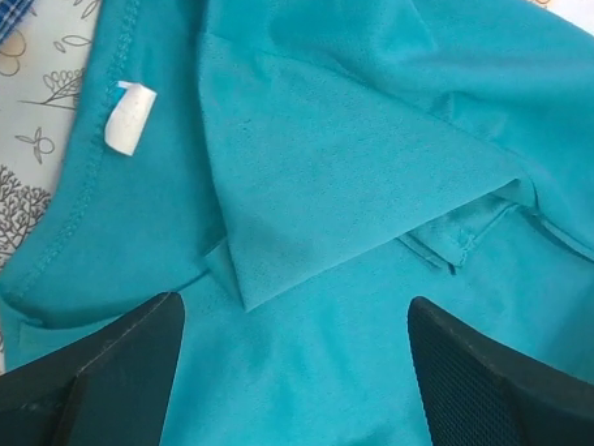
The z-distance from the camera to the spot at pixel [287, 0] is 19.0 centimeters.
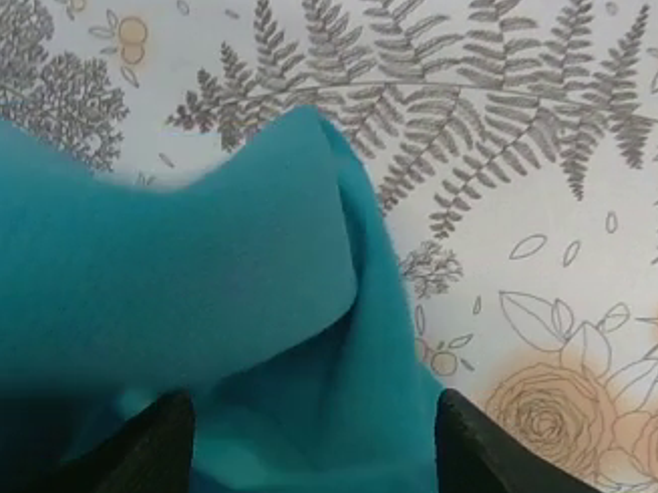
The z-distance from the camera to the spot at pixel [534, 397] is 25.0 centimeters.
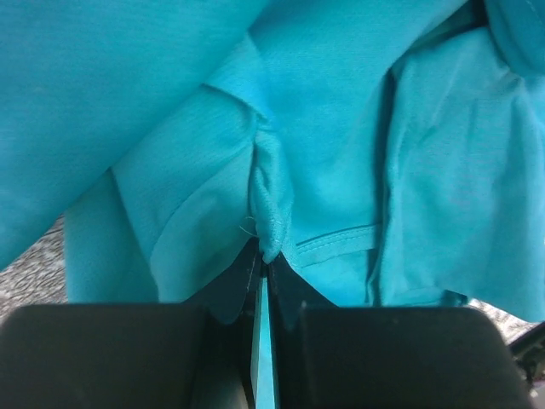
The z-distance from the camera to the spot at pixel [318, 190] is 13.9 centimeters.
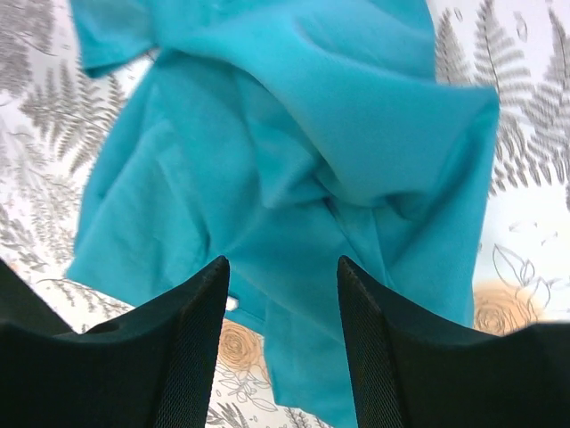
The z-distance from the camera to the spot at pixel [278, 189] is 15.6 centimeters.
